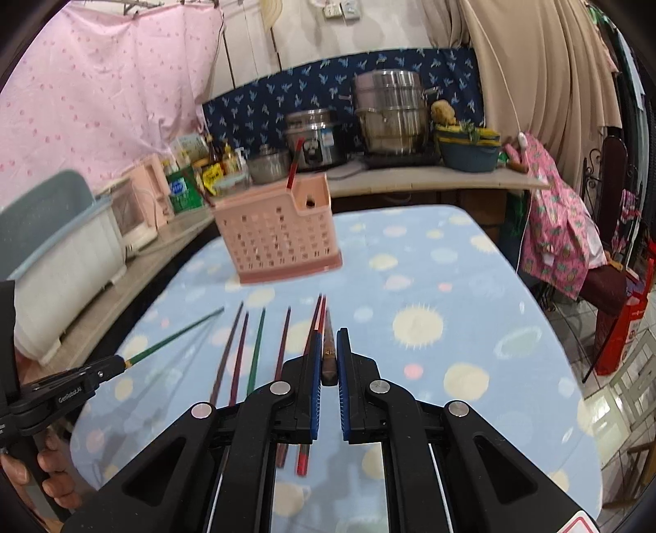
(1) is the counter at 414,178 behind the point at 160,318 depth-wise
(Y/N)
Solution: Y.
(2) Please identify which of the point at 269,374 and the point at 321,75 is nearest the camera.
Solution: The point at 269,374.
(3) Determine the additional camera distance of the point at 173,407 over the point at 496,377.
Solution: 4 cm.
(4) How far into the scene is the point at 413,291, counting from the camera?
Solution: 33 cm.
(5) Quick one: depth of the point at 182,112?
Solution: 91 cm.
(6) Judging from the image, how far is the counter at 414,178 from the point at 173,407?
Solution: 78 cm.
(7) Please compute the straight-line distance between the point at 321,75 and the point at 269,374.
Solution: 124 cm.
